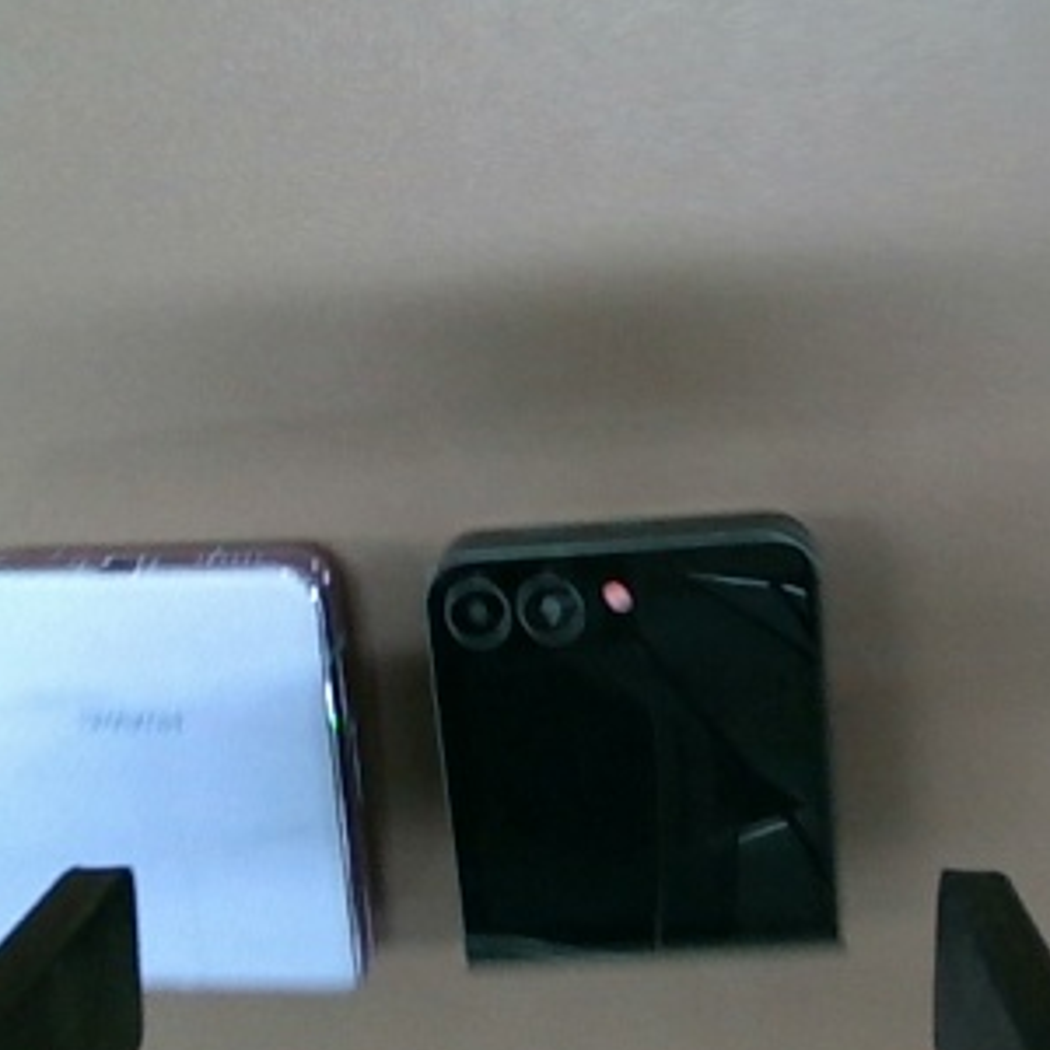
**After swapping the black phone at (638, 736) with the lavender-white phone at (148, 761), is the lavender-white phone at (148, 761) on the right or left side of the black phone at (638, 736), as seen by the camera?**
Right.

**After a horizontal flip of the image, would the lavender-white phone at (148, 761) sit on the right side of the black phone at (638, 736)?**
Yes.

